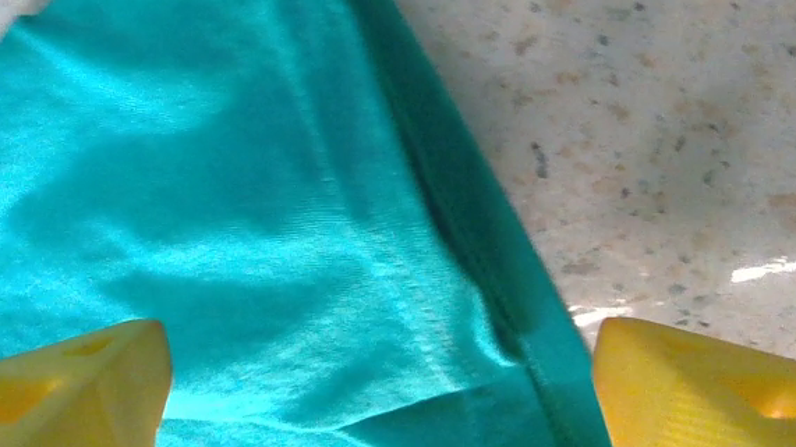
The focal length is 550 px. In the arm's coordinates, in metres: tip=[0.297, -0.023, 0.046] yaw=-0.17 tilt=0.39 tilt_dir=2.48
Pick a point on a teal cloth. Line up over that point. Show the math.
Teal cloth: at (220, 146)
Spot straight below the gripper: (426, 267)
Gap right in the picture: about -0.053 m
Gap up in the picture: about 0.022 m
Picture right, in the arm's axes = (cos(yaw), sin(yaw)) = (cos(-0.17), sin(-0.17)) = (0.986, -0.169)
Picture up, in the arm's axes = (-sin(yaw), cos(yaw)) = (0.169, 0.986)
Move = gap right * picture right + gap up * picture up = -0.053 * (0.986, -0.169) + 0.022 * (0.169, 0.986) = (-0.049, 0.031) m
Goal = tip + move = (0.297, -0.023) + (-0.049, 0.031) = (0.248, 0.008) m
Distance to move = sqrt((-0.049)^2 + 0.031^2) = 0.058 m
Lined up to begin with (within 0.02 m)? 0.058 >= 0.02, so no
